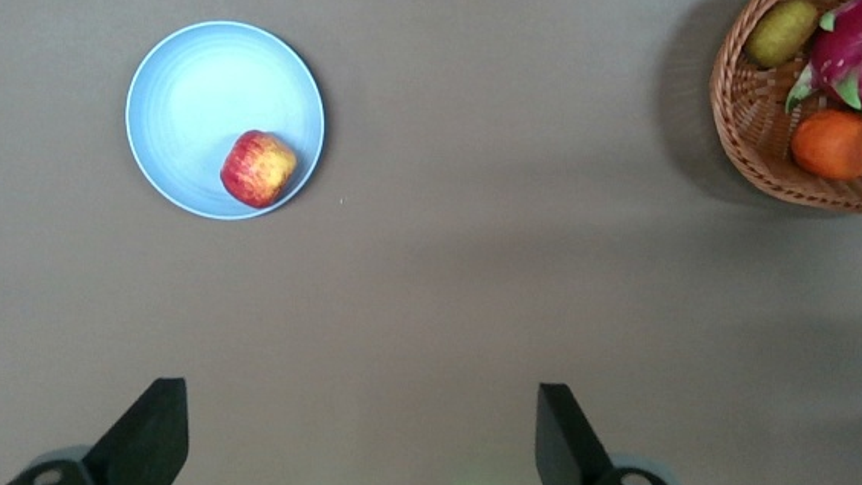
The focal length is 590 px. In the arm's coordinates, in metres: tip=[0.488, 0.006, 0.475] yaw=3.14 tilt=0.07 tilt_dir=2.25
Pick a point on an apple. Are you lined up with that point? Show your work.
Apple: at (259, 167)
Spot straight below the gripper: (372, 189)
Offset right in the picture ≈ -0.106 m
Offset up in the picture ≈ 0.034 m
Picture right, in the arm's axes = (cos(yaw), sin(yaw)) = (cos(3.14), sin(3.14)) = (-1.000, 0.002)
Picture up, in the arm's axes = (-sin(yaw), cos(yaw)) = (-0.002, -1.000)
Move = offset right × picture right + offset up × picture up = -0.106 × (-1.000, 0.002) + 0.034 × (-0.002, -1.000) = (0.106, -0.034) m
New position = tip + move = (0.488, 0.006) + (0.106, -0.034) = (0.594, -0.028) m
Distance to move = √(0.106² + (-0.034)²) = 0.111 m
Lined up (within 0.02 m)? 0.111 ≥ 0.02, so no
